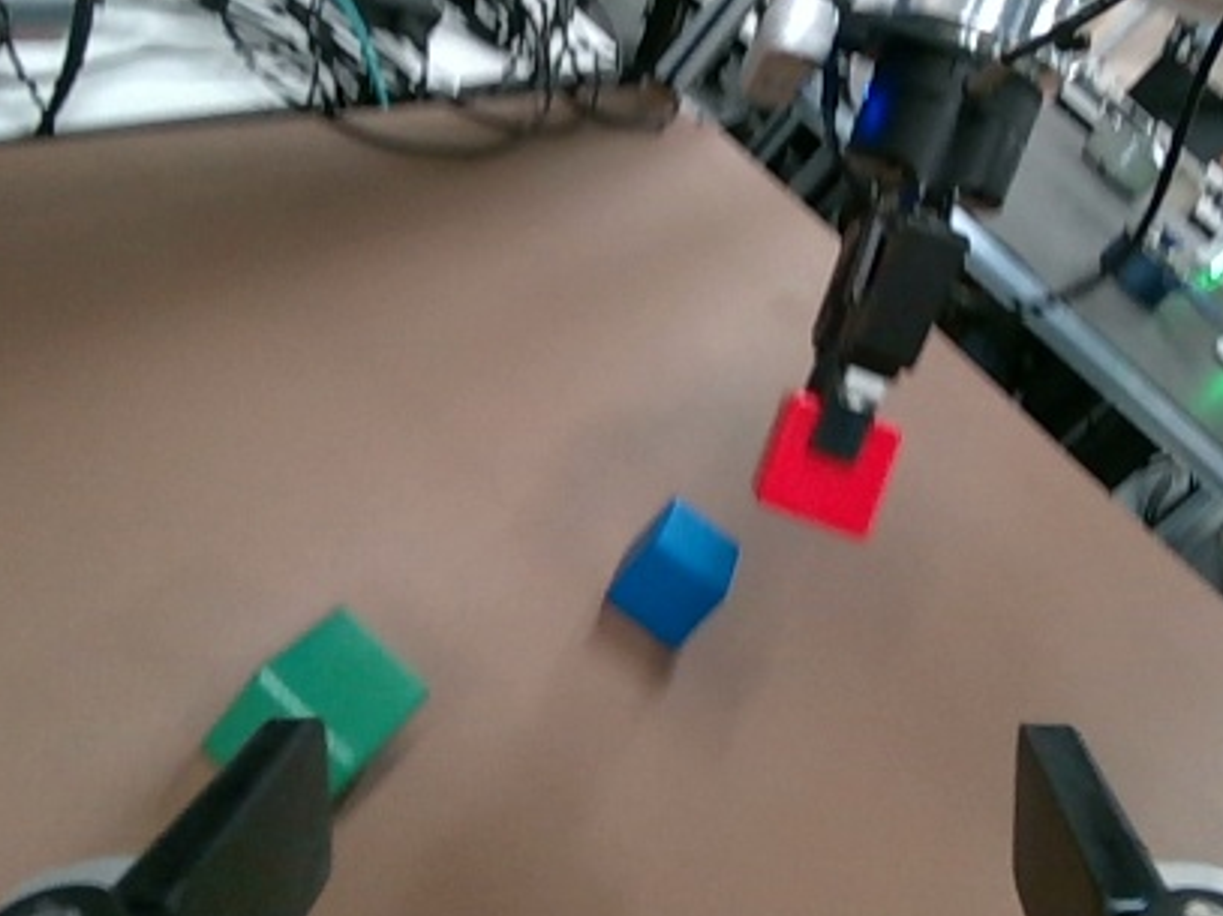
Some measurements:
1. How wide should I open the fingers to get around the blue block at (677, 575)? Report lengths in cm. Round it.
7
2. Looking at this photo, what's the depth of the red block at (806, 485)? Report lengths in cm. Round it.
54
3. What's the depth of the blue block at (677, 575) in this frame? Report lengths in cm. Round it.
61
